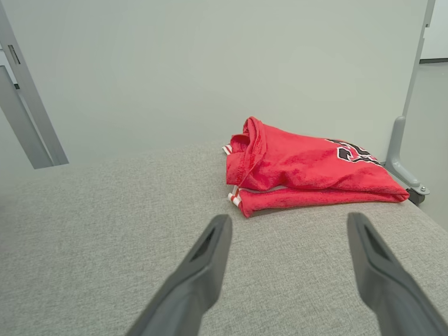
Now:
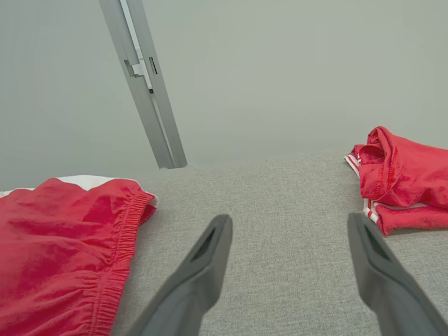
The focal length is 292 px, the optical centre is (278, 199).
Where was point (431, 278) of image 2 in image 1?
[280, 251]
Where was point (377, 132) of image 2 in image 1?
[248, 122]
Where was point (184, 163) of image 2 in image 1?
[64, 162]
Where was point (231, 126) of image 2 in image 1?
[117, 120]
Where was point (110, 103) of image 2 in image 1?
out of view
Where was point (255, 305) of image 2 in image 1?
[104, 299]
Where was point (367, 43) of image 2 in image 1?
[252, 37]
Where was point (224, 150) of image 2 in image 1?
[113, 147]
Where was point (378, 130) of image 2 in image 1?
[248, 121]
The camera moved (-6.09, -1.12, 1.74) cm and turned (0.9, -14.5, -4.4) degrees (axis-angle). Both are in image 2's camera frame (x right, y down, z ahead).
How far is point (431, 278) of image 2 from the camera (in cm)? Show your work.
In image 1: (280, 251)
Lens distortion: small
Without the rotation = (280, 251) rotated by (-0.9, 14.5, 4.4) degrees = (351, 260)
Disparity in x = 351 - 431 = -80 px
Pixels from centre = 351 - 278 = 73 px
Depth = (focal length × move right - pixels from centre × move ahead) / disparity = (292 × (-6.09) - 73 × 1.74) / (-80) = (-1778.28 - 127.02) / (-80) = -1905.3 / (-80) = 23.8 cm
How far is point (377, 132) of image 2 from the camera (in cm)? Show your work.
In image 1: (248, 122)
Lens distortion: small
Without the rotation = (248, 122) rotated by (-0.9, 14.5, 4.4) degrees = (328, 127)
Disparity in x = 328 - 377 = -49 px
Pixels from centre = 328 - 278 = 50 px
Depth = (focal length × move right - pixels from centre × move ahead) / disparity = (292 × (-6.09) - 50 × 1.74) / (-49) = (-1778.28 - 87) / (-49) = -1865.28 / (-49) = 38.1 cm
